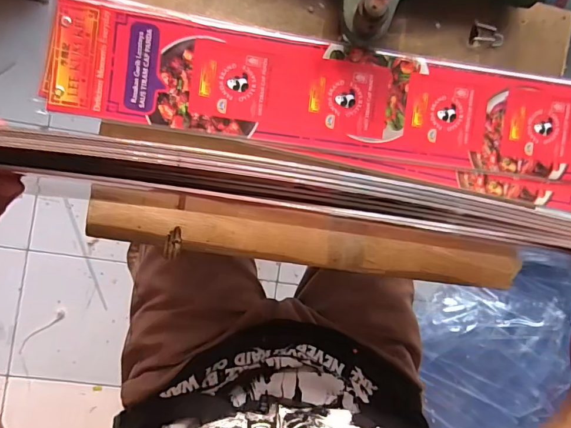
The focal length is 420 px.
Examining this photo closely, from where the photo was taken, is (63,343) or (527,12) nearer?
(527,12)

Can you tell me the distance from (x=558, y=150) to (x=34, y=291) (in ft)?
3.780

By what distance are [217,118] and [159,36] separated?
0.092 meters

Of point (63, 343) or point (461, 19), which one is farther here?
point (63, 343)

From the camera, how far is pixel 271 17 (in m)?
0.435

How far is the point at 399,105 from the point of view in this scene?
431 mm

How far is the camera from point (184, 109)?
0.413m

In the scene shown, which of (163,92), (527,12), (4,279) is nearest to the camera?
(163,92)

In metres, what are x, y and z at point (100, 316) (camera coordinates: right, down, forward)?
(-0.475, 0.265, 1.104)

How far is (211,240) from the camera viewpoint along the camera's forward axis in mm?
431

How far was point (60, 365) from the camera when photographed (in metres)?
1.092

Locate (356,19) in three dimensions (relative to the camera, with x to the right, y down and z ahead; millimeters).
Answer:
(67, -183, 402)

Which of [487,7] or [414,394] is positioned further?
[414,394]

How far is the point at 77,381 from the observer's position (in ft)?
3.613

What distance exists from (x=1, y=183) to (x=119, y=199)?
136 mm

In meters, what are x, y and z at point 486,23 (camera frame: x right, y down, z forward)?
(0.213, -0.202, 0.446)

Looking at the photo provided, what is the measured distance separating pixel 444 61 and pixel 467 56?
0.111ft

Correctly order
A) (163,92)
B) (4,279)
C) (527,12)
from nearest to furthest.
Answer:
(163,92)
(527,12)
(4,279)

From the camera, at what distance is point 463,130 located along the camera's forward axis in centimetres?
43.8

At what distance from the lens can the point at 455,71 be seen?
17.12 inches

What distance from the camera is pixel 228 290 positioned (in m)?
0.540

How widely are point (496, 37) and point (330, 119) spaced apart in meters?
0.202

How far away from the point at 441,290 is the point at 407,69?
2.647 feet
